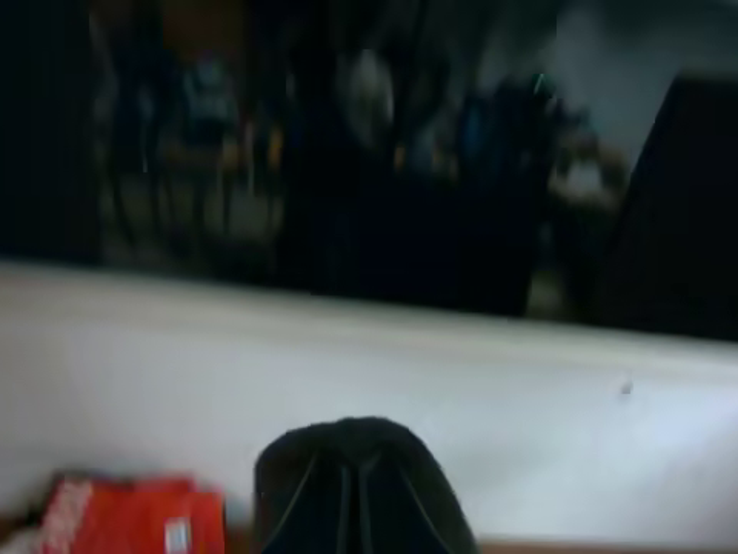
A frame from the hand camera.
The T-shirt @ (x=352, y=453) vs point (x=641, y=416), which is nearer the lens?
Options: point (x=641, y=416) | the T-shirt @ (x=352, y=453)
Answer: the T-shirt @ (x=352, y=453)
Distance of point (x=212, y=231) from the lens?
Options: 26.5 inches | 45.6 inches
Answer: 26.5 inches
Tell me the distance between point (x=171, y=65) and point (x=641, y=416).
Options: 106.6 inches | 195.9 inches | 58.0 inches | 31.5 inches
Answer: 31.5 inches
Distance between point (x=242, y=260) and the T-shirt @ (x=352, y=453) please
Options: 25.1 inches | 49.9 inches
Answer: 25.1 inches
What depth does the camera see point (x=437, y=153) at?
Options: 19.1 inches | 27.0 inches
Answer: 27.0 inches
